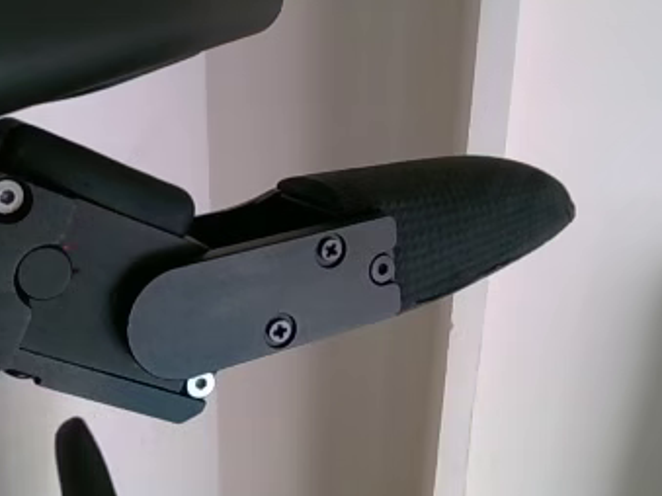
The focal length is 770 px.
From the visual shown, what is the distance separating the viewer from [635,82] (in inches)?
16.33

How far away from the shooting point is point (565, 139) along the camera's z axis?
0.42 metres

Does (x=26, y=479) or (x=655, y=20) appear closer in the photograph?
(x=26, y=479)

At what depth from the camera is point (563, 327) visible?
462 millimetres

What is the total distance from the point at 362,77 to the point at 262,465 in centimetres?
26.4

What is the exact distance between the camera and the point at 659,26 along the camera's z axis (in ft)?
1.33

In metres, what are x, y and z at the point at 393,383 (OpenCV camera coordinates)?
(0.037, 0.083, 0.493)

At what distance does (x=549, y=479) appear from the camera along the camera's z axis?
19.63 inches

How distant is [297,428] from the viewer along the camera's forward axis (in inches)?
20.01

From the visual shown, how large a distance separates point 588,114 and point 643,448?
20.6 cm

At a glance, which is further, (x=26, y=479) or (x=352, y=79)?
(x=352, y=79)

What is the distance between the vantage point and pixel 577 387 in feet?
1.56

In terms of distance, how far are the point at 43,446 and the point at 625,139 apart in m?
0.33

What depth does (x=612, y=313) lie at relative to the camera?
1.506 feet

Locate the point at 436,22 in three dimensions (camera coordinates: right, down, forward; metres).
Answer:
(0.056, -0.122, 0.420)

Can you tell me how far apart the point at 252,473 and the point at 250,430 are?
0.110 feet

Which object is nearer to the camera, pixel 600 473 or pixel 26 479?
pixel 26 479

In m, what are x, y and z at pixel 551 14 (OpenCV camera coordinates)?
(0.111, -0.119, 0.401)

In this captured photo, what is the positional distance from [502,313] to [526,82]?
0.13 meters

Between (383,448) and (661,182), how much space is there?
230mm

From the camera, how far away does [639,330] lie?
46.3 centimetres
